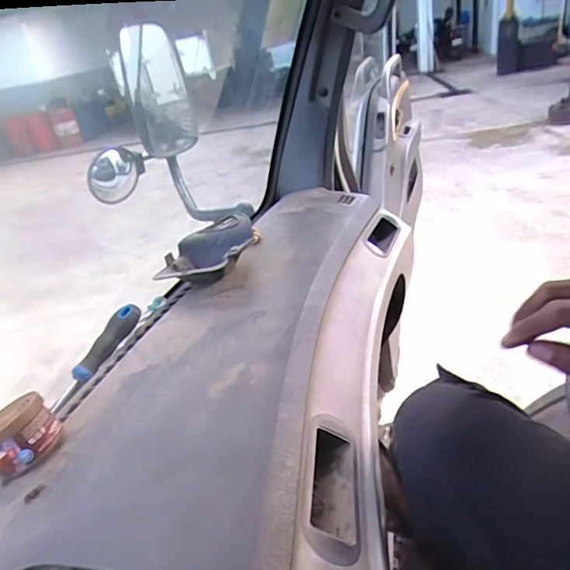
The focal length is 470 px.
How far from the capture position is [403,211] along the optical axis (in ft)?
5.89

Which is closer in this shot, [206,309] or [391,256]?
[206,309]

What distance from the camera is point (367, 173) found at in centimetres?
153.4

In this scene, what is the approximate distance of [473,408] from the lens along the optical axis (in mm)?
402

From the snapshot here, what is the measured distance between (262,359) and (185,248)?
0.887 ft

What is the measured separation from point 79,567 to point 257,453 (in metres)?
0.14

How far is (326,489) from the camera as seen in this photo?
1.393ft

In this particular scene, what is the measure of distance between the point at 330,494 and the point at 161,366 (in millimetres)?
211

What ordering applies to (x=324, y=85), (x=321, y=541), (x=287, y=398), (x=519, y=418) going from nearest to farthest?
(x=321, y=541) → (x=519, y=418) → (x=287, y=398) → (x=324, y=85)

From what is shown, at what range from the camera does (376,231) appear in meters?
0.83

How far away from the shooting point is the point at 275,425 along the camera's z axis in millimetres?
415

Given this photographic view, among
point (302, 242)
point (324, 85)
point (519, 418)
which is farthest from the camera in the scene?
point (324, 85)

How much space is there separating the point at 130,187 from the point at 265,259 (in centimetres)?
73.1

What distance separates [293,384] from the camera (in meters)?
0.47

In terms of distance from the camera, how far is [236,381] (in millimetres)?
461

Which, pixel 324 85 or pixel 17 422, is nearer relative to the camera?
pixel 17 422

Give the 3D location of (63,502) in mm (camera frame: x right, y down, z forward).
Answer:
(-166, 163, 354)

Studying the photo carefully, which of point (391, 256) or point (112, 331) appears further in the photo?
point (391, 256)

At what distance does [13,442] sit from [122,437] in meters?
0.08

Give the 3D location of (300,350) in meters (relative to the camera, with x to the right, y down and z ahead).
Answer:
(0.017, 0.071, 0.512)

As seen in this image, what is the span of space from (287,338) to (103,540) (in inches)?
10.49

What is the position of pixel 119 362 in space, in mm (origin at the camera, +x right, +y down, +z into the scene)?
(-182, 85, 519)

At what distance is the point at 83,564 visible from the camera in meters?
0.31
